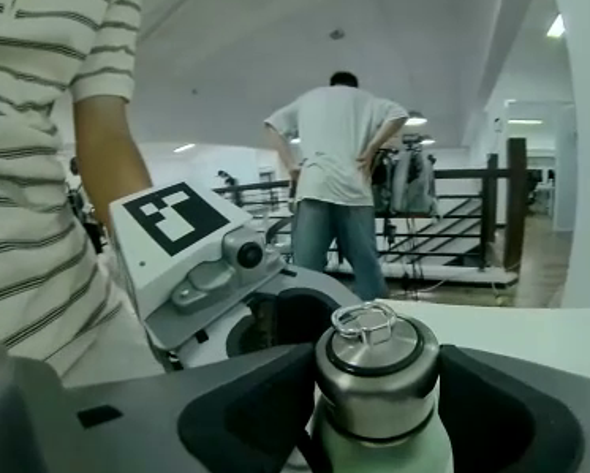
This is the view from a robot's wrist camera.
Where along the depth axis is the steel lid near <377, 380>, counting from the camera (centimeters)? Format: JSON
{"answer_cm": 6.9}

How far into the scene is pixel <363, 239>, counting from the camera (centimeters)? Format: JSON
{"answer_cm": 118.0}

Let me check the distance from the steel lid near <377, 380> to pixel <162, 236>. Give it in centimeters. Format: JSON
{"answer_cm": 14.0}

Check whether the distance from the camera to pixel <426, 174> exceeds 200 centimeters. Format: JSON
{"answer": false}

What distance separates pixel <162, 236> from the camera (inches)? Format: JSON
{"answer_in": 5.8}

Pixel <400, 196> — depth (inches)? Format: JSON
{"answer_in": 52.6}

